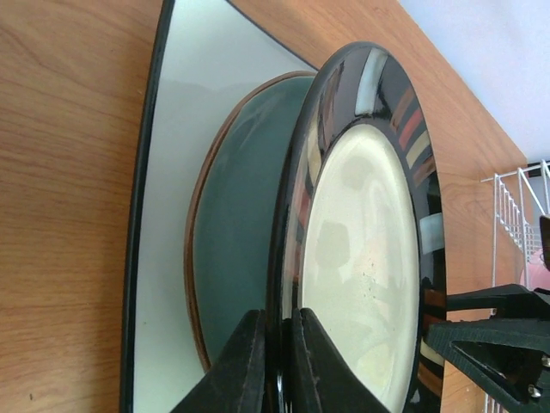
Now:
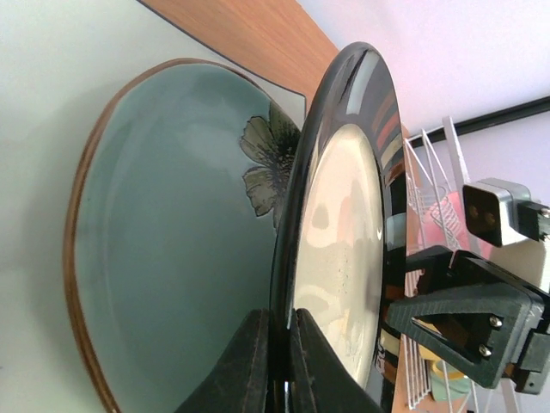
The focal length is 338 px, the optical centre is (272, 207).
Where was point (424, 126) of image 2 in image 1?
[547, 157]
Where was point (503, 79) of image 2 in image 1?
out of view
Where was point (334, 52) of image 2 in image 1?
[448, 71]
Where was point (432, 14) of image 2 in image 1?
out of view
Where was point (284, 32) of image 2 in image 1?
[397, 52]
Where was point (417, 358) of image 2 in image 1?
[499, 411]
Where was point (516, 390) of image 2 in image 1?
out of view
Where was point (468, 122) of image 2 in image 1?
out of view
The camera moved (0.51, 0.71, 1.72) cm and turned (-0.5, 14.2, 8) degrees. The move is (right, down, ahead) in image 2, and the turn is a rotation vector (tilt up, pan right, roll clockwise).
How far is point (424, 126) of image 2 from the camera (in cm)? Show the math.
Match in image 1: (547, 157)
Lens distortion: small
With the camera's turn undone = (547, 157) rotated by (0.5, -14.2, -8) degrees = (422, 134)
Parallax in y = 134 - 126 = 8 px, too small to triangulate
Depth ≈ 88.0 cm
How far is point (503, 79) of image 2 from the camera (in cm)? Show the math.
Match in image 1: out of view, so can't triangulate
Depth ≈ 66.6 cm
